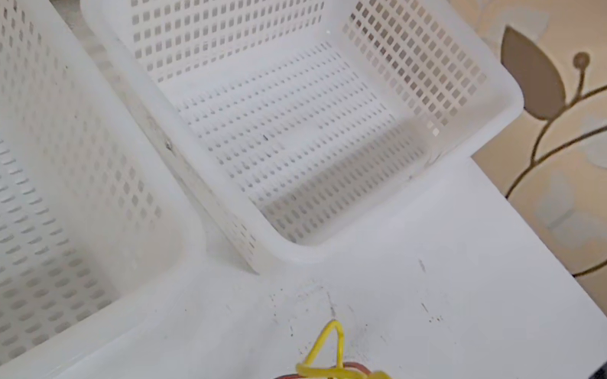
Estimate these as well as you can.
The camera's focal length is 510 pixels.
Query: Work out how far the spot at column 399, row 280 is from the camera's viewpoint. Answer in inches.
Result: 19.1 inches.
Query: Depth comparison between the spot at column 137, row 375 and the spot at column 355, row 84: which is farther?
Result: The spot at column 355, row 84.
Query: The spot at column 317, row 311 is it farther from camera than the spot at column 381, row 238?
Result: No.
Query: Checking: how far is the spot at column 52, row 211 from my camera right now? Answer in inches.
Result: 15.6 inches.
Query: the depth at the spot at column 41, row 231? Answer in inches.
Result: 15.1 inches.
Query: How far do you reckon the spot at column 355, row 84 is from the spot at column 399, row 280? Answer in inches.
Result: 9.0 inches.
